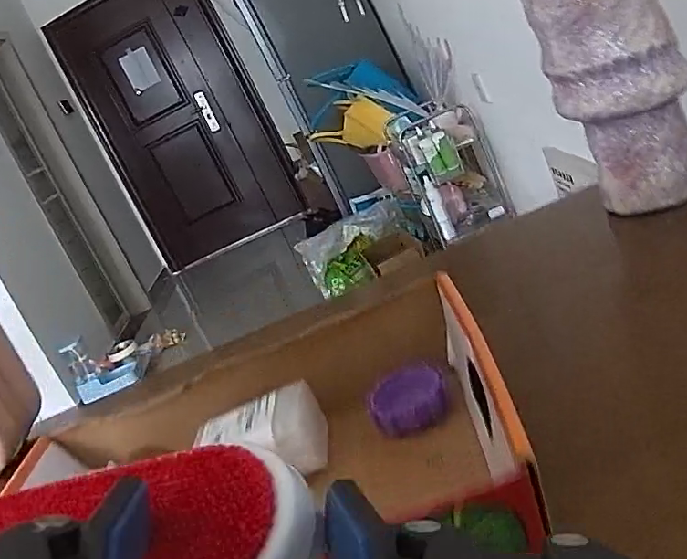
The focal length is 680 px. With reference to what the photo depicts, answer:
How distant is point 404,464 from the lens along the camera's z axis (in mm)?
383

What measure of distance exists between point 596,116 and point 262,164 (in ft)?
14.253

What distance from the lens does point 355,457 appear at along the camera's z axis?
0.410 meters

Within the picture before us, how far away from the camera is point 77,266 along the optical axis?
11.984 ft

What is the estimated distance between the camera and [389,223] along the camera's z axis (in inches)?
107.31

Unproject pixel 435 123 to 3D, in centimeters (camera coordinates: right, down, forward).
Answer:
(28.0, -46.0, 197.1)

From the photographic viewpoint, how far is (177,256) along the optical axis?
489.3 cm

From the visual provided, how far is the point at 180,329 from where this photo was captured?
11.957 ft

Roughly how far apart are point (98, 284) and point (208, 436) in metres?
3.702

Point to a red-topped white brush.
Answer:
(145, 544)

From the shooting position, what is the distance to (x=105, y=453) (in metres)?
0.478

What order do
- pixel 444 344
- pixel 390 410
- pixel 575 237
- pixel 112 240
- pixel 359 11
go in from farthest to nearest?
pixel 112 240 → pixel 359 11 → pixel 575 237 → pixel 444 344 → pixel 390 410

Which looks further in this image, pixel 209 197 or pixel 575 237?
pixel 209 197

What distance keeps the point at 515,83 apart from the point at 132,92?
143.68 inches

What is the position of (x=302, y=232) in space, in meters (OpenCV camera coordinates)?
(-0.262, -0.303, 4.380)

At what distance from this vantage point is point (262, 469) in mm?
130

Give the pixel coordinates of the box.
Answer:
(487,398)

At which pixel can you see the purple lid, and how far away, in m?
[407, 400], 0.412 m

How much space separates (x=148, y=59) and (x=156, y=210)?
1.106m

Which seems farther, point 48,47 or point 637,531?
point 48,47
